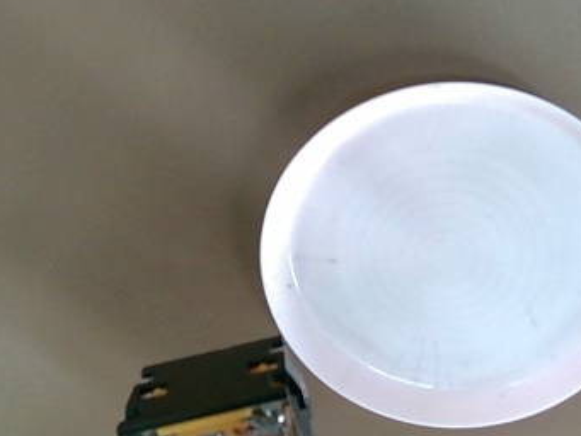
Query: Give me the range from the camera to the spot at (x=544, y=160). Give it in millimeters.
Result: About 299 mm from the camera.
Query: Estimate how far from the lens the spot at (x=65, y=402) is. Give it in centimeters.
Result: 42.7 cm from the camera.
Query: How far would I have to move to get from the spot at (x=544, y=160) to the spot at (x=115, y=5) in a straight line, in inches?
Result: It comes to 8.4 in.
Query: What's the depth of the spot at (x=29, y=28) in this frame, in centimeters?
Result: 33.4 cm or so.
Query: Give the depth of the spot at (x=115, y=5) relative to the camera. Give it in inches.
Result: The camera is 12.6 in from the spot at (x=115, y=5).
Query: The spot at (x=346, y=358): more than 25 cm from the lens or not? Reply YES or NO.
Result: YES
